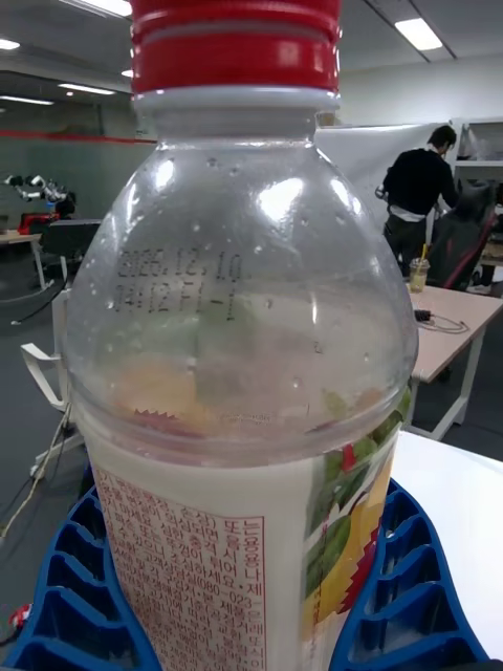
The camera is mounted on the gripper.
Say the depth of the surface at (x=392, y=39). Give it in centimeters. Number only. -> 490.2
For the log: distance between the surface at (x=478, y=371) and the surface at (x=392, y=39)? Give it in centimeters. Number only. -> 430.4
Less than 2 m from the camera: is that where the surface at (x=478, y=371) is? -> No.
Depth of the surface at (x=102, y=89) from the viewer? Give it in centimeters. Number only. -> 677.4
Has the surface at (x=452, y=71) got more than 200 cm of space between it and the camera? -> Yes.
